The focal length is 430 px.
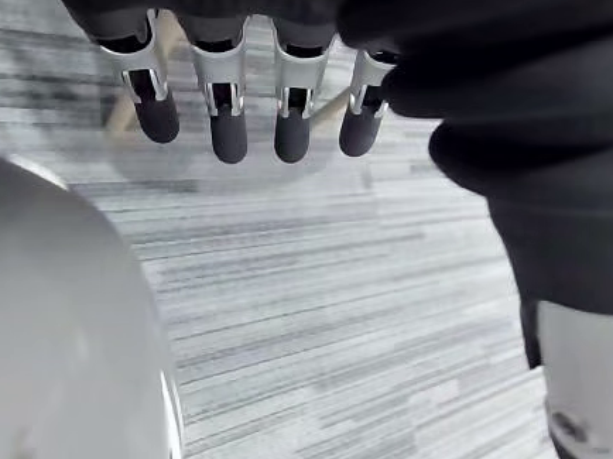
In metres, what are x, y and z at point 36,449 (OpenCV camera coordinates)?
(-0.072, 0.058, 0.116)

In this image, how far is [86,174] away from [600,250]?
1.987 feet

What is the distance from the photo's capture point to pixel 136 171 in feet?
1.974

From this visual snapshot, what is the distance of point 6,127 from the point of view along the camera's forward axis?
1.746 feet

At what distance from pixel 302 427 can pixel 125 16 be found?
2.244 feet

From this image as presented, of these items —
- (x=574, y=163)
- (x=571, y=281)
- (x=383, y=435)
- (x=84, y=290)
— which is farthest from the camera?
(x=383, y=435)

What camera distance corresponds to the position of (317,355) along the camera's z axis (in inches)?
27.67

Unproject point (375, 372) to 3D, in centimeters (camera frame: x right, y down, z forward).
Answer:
(11.9, 24.9, 75.1)

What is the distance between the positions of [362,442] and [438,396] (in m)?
0.184

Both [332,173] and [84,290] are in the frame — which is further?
[332,173]

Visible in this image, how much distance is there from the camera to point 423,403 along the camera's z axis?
790 millimetres

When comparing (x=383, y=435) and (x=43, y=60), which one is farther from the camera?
(x=383, y=435)

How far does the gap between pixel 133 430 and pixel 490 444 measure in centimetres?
90.1

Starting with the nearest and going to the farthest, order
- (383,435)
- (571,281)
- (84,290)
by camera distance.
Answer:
(571,281), (84,290), (383,435)

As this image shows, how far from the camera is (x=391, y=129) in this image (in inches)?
33.17

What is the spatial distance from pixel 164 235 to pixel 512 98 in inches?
23.29

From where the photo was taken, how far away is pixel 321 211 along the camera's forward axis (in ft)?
2.436

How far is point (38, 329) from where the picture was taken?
130 mm

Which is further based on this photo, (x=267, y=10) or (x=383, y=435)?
(x=383, y=435)

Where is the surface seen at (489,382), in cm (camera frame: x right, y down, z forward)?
(37.4, 31.1, 87.5)

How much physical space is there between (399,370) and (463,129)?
753 mm

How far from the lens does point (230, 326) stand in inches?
25.24

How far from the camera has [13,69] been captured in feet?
1.777
